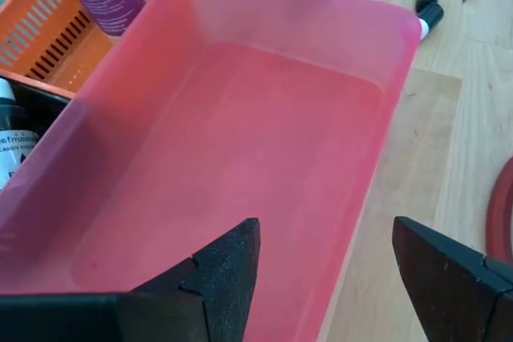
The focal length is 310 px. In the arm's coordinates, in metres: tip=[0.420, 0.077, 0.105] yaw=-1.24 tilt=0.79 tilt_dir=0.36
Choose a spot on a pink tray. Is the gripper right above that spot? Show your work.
Pink tray: at (218, 129)
Where the gripper would land: (316, 270)
Error right in the image: about -0.076 m
Error up in the image: about 0.110 m
Image right, in the arm's axes = (cos(yaw), sin(yaw)) = (cos(-1.24), sin(-1.24)) = (0.325, -0.946)
Image up, in the arm's axes = (-sin(yaw), cos(yaw)) = (0.946, 0.325)
Move = error right * image right + error up * image up = -0.076 * (0.325, -0.946) + 0.110 * (0.946, 0.325) = (0.079, 0.108) m
Goal = tip + move = (0.420, 0.077) + (0.079, 0.108) = (0.499, 0.185) m
Length of the move = sqrt(0.079^2 + 0.108^2) = 0.134 m
Lined up (within 0.02 m)? 0.134 >= 0.02, so no
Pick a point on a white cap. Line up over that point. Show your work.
White cap: at (1, 90)
Where the gripper would land: (316, 270)
Error right in the image: about -0.205 m
Error up in the image: about 0.104 m
Image right, in the arm's axes = (cos(yaw), sin(yaw)) = (cos(-1.24), sin(-1.24)) = (0.325, -0.946)
Image up, in the arm's axes = (-sin(yaw), cos(yaw)) = (0.946, 0.325)
Move = error right * image right + error up * image up = -0.205 * (0.325, -0.946) + 0.104 * (0.946, 0.325) = (0.032, 0.228) m
Goal = tip + move = (0.420, 0.077) + (0.032, 0.228) = (0.452, 0.305) m
Length of the move = sqrt(0.032^2 + 0.228^2) = 0.230 m
Lined up before the move (within 0.02 m)? 0.230 >= 0.02, so no
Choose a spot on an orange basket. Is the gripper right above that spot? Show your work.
Orange basket: at (49, 46)
Where the gripper would land: (316, 270)
Error right in the image: about -0.226 m
Error up in the image: about 0.182 m
Image right, in the arm's axes = (cos(yaw), sin(yaw)) = (cos(-1.24), sin(-1.24)) = (0.325, -0.946)
Image up, in the arm's axes = (-sin(yaw), cos(yaw)) = (0.946, 0.325)
Move = error right * image right + error up * image up = -0.226 * (0.325, -0.946) + 0.182 * (0.946, 0.325) = (0.099, 0.273) m
Goal = tip + move = (0.420, 0.077) + (0.099, 0.273) = (0.519, 0.350) m
Length of the move = sqrt(0.099^2 + 0.273^2) = 0.290 m
Lined up (within 0.02 m)? 0.290 >= 0.02, so no
